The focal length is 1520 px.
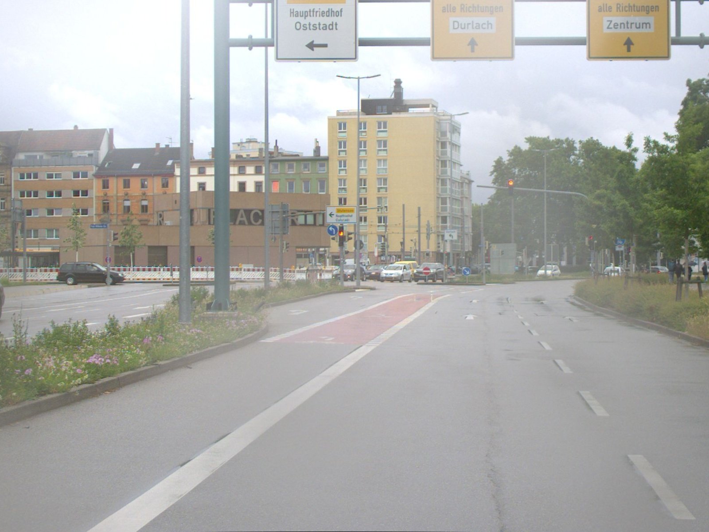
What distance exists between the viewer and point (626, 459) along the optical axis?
37.9 feet

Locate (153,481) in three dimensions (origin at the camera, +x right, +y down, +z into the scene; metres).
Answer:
(-1.30, 1.38, 9.79)

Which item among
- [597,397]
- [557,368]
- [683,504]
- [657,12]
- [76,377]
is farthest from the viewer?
[657,12]

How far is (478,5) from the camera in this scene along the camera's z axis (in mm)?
31749

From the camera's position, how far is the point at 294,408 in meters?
14.7

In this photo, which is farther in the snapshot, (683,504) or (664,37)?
(664,37)

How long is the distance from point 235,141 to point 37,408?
1929cm

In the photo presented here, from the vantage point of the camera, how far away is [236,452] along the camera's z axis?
36.8 feet

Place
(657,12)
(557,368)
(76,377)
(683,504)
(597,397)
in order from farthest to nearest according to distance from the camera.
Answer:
(657,12)
(557,368)
(597,397)
(76,377)
(683,504)

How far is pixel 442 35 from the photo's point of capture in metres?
31.8

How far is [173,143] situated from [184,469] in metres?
22.0

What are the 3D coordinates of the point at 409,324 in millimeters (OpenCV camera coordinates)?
(1277, 1363, 35453)

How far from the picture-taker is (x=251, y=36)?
104 feet

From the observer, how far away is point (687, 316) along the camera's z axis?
34.7m

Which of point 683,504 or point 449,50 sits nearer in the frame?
point 683,504

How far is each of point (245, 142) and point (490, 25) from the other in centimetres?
569

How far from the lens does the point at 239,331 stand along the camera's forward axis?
25593 millimetres

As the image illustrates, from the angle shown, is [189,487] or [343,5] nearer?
[189,487]

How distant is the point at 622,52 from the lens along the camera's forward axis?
104ft

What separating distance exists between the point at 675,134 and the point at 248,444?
28769 millimetres

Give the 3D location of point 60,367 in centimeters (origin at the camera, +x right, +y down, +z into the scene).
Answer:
(-299, 103, 1540)

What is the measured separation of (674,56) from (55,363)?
64.3 ft

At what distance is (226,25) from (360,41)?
9.29 feet
